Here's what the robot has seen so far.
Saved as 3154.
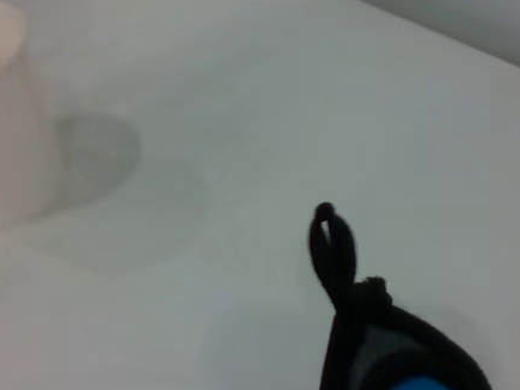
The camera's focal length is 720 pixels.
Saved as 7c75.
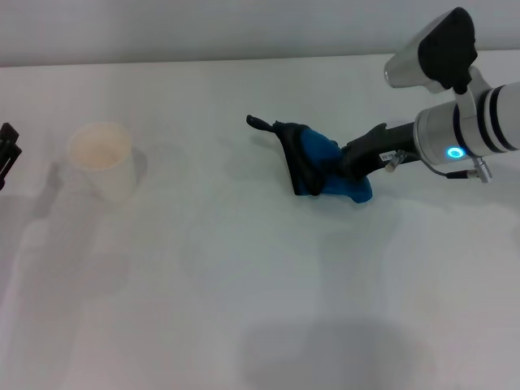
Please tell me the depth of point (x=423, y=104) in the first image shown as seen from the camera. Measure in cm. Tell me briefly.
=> It's about 42.5 centimeters away.
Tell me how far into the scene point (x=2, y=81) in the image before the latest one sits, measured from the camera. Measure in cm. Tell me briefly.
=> It's about 32.4 centimeters away.
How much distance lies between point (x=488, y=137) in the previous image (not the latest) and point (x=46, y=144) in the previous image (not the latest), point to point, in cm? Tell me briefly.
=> Estimated: 23.7 centimeters.
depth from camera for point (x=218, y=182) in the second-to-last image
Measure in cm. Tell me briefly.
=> The depth is 39.7 centimeters.
